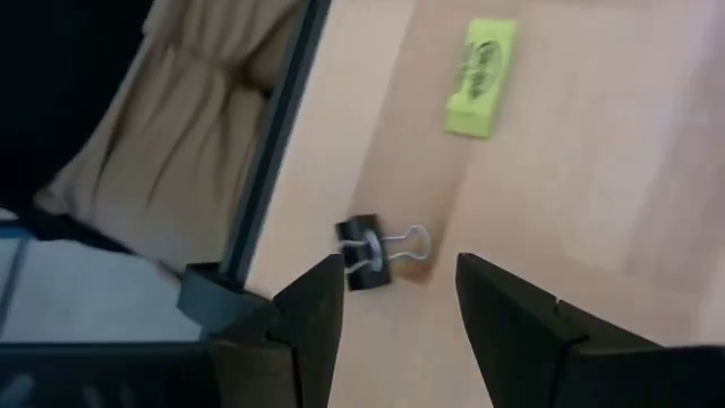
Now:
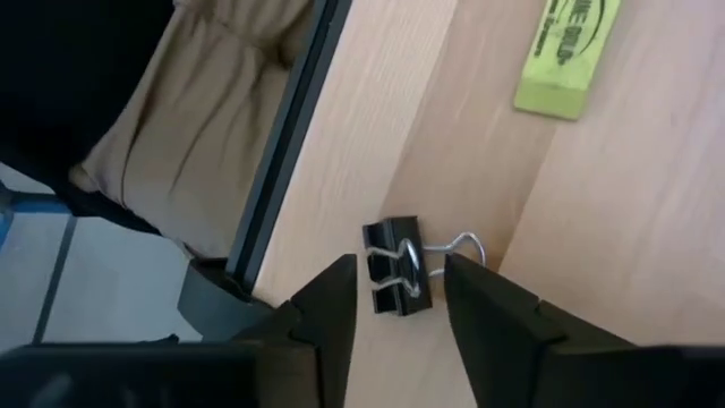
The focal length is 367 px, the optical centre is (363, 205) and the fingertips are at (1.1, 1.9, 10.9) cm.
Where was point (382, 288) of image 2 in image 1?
[353, 271]
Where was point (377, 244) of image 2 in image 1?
[347, 237]
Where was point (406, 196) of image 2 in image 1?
[367, 199]
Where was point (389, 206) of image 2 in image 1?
[354, 208]
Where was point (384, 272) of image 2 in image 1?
[354, 259]
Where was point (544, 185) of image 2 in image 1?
[468, 184]
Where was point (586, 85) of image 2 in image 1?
[491, 113]
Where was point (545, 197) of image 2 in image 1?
[469, 193]
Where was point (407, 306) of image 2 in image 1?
[371, 283]
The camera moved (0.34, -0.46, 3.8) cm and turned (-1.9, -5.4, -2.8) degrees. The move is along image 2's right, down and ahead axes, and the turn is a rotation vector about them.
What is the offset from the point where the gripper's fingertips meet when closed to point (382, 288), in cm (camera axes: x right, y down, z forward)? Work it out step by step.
Match in image 1: (353, 271)
Lens distortion: small
Corrected for the turn = (353, 271) rotated by (1.9, 5.4, 2.8) degrees = (385, 259)
Shift in y = 259 - 288 = -29 px
Pixels from centre = 259 - 205 = 54 px
Depth = (focal length × move down - pixels from centre × move ahead) / shift = (367 × (-0.46) - 54 × 3.8) / (-29) = (-168.82 - 205.2) / (-29) = -374.02 / (-29) = 12.9 cm
Right of the camera = (x - centre x) × depth / focal length = (382 - 363) × 12.9 / 367 = 0.7 cm
Down from the camera = (y - centre y) × depth / focal length = (288 - 205) × 12.9 / 367 = 2.9 cm
Offset = (right, down, depth) - fingertips = (0.7, 2.9, 12.9) - (1.1, 1.9, 10.9) = (-0.4, 1.0, 2.0) cm
Between the fingers? maybe
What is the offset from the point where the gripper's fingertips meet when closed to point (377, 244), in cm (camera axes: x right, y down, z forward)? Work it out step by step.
Match in image 1: (347, 237)
Lens distortion: small
Corrected for the turn = (347, 237) rotated by (1.9, 5.4, 2.8) degrees = (380, 225)
Shift in y = 225 - 244 = -19 px
Pixels from centre = 225 - 205 = 20 px
Depth = (focal length × move down - pixels from centre × move ahead) / shift = (367 × (-0.46) - 20 × 3.8) / (-19) = (-168.82 - 76) / (-19) = -244.82 / (-19) = 12.9 cm
Right of the camera = (x - centre x) × depth / focal length = (377 - 363) × 12.9 / 367 = 0.5 cm
Down from the camera = (y - centre y) × depth / focal length = (244 - 205) × 12.9 / 367 = 1.4 cm
Offset = (right, down, depth) - fingertips = (0.5, 1.4, 12.9) - (1.1, 1.9, 10.9) = (-0.6, -0.5, 2.0) cm
Between the fingers? no
